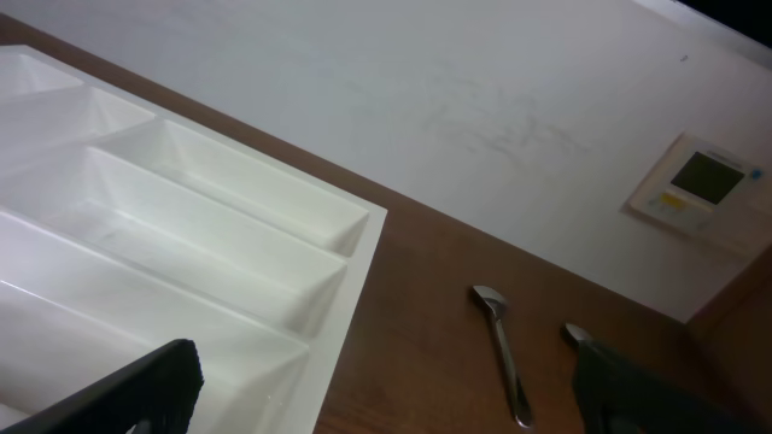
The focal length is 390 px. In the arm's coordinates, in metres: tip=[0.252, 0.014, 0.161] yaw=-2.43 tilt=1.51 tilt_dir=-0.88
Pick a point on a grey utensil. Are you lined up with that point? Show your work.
Grey utensil: pixel (489, 299)
Spot straight below the gripper: below the picture
Offset right in the picture ≈ 0.197 m
Offset up in the picture ≈ 0.285 m
Picture right, in the arm's axes = (cos(yaw), sin(yaw)) = (cos(-2.43), sin(-2.43)) = (-0.757, -0.653)
Picture up, in the arm's axes = (-sin(yaw), cos(yaw)) = (0.653, -0.757)
Move = offset right × picture right + offset up × picture up = 0.197 × (-0.757, -0.653) + 0.285 × (0.653, -0.757) = (0.037, -0.344) m
New position = tip + move = (0.252, 0.014) + (0.037, -0.344) = (0.289, -0.330) m
Length of the move = √(0.037² + (-0.344)²) = 0.346 m
Lined up (within 0.02 m)? 0.346 ≥ 0.02, so no
